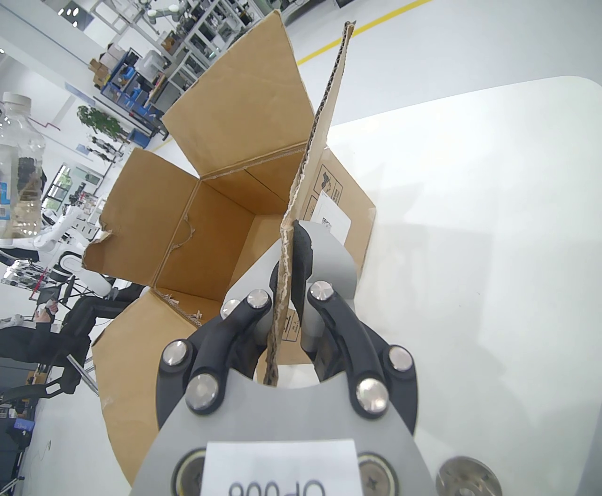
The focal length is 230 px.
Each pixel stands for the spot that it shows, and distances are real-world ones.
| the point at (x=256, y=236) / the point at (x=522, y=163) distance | 17.0 inches |
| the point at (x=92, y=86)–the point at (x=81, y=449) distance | 209.0 inches |
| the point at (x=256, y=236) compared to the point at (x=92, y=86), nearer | the point at (x=256, y=236) |
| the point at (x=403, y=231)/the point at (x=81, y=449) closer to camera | the point at (x=403, y=231) |
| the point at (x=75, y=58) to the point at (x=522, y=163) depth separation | 126.8 inches |
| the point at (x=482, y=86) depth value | 38.0 inches |
